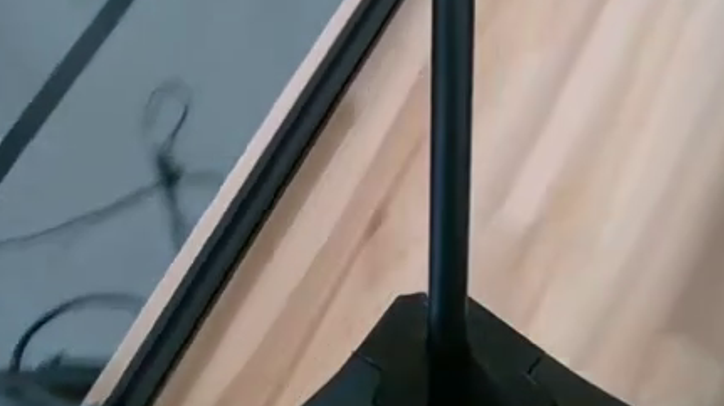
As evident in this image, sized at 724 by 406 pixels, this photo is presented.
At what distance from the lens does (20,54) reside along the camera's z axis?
1.522m

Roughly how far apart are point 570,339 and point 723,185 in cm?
14.2

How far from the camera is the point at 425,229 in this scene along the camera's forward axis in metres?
0.354

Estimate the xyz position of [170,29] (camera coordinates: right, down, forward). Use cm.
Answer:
(-51.4, -46.7, 149.9)

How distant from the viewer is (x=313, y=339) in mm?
342

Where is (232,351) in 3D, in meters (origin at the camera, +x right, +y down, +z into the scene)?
(-0.082, 0.095, 0.346)

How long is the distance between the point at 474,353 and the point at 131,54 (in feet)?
5.260

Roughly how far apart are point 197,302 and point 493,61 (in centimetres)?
25.8

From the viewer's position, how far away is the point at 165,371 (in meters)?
0.342

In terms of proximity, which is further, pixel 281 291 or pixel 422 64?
pixel 422 64

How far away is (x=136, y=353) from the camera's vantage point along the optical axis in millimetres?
336

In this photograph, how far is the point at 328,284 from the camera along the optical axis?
351 mm

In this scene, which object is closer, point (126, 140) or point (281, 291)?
point (281, 291)

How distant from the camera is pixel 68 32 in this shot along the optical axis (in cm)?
152.8

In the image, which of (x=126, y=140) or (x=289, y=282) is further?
(x=126, y=140)

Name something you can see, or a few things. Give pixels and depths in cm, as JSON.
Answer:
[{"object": "thin black rod", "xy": [449, 116], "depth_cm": 8.5}]

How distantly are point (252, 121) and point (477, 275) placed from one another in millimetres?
1126

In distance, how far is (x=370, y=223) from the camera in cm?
36.0
